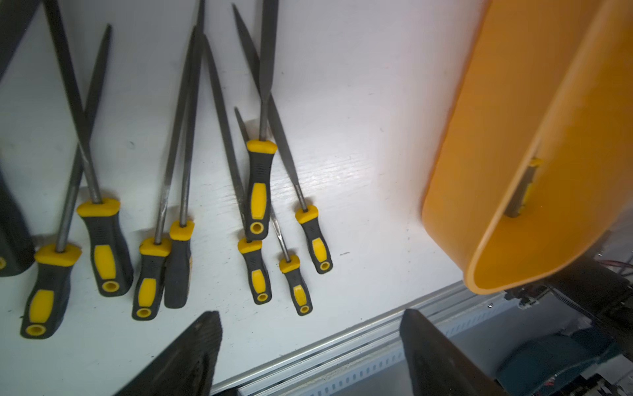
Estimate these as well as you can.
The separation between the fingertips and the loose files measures 7.1 centimetres.
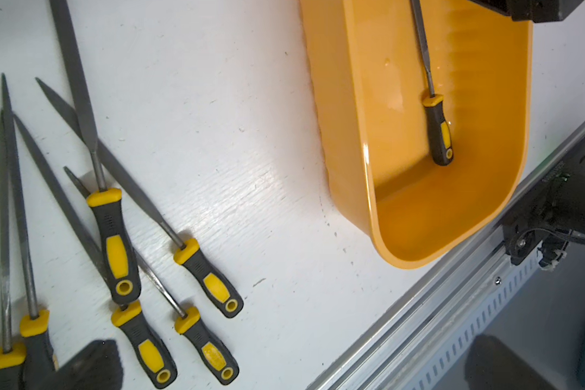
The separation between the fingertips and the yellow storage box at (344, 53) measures 14.2 centimetres.
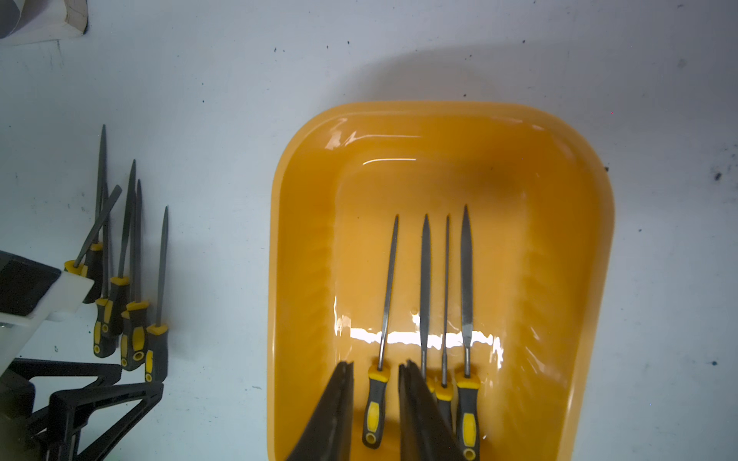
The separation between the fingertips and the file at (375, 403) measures 13.2 centimetres.
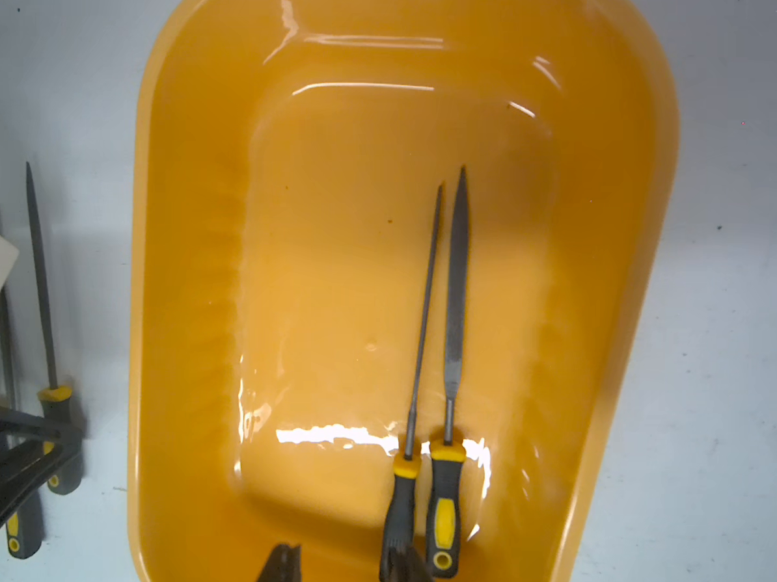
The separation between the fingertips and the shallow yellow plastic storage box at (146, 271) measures 12.3 centimetres.
